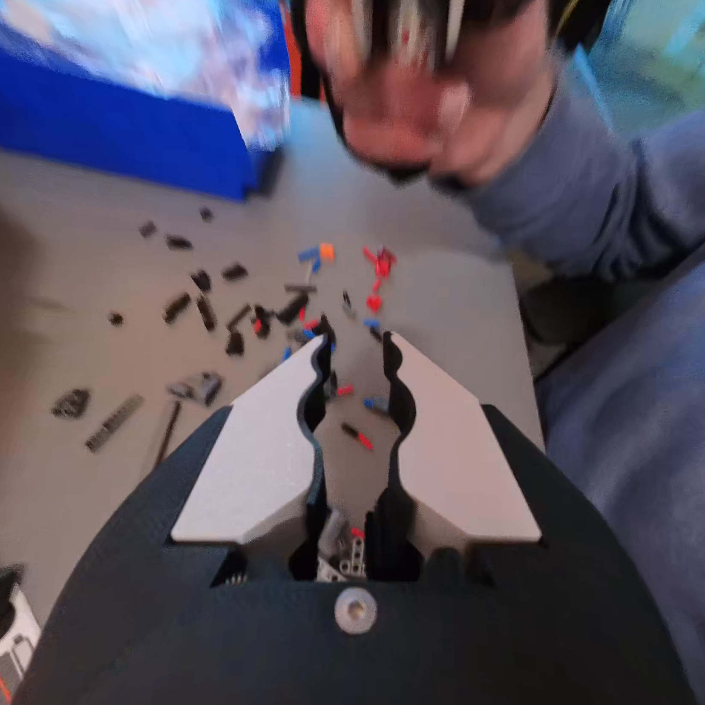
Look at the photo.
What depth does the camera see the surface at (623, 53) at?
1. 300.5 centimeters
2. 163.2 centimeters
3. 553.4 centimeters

1

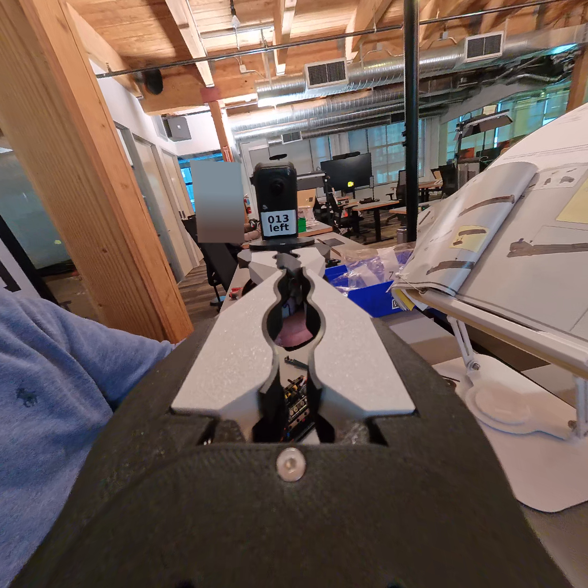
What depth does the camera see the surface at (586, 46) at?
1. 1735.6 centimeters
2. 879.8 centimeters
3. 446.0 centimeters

3

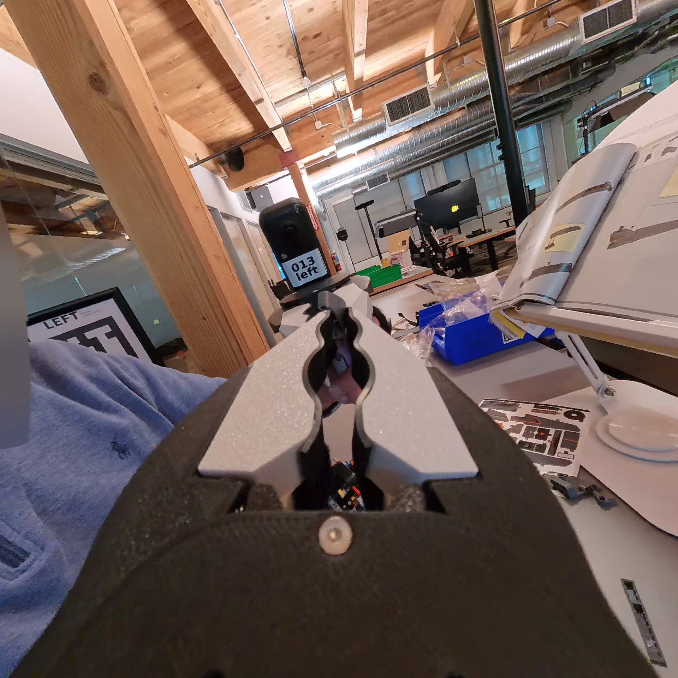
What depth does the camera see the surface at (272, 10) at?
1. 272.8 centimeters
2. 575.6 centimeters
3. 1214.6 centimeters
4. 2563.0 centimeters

1

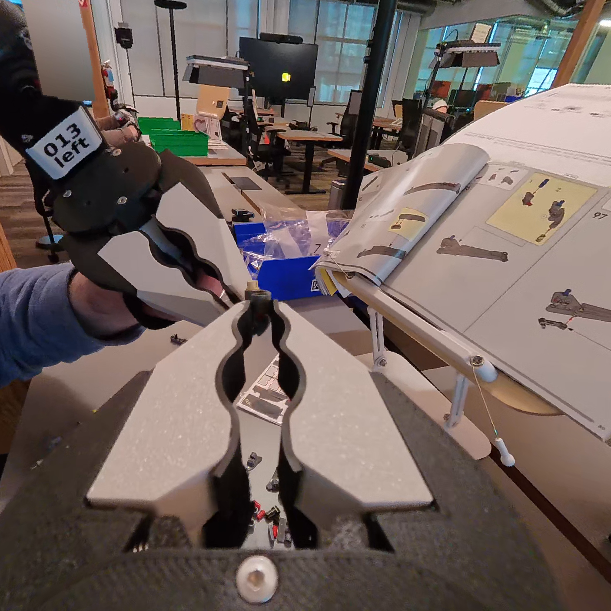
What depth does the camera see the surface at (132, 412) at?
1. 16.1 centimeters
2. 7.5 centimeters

2

